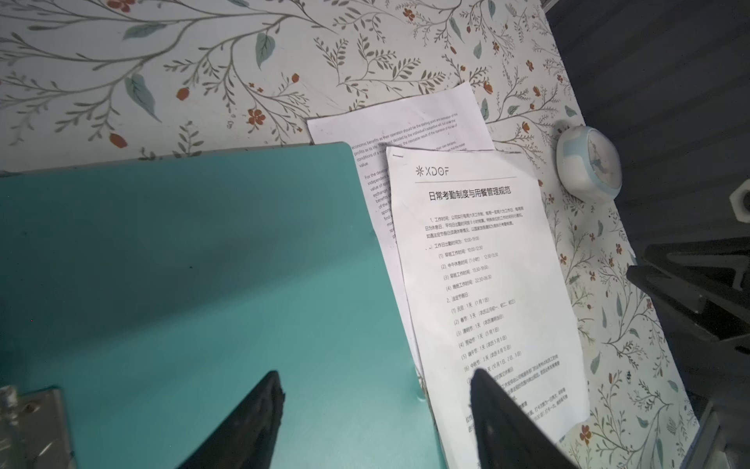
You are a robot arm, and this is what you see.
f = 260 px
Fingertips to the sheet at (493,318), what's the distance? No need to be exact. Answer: 21 cm
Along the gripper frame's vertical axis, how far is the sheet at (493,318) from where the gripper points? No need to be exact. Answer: 10 cm down
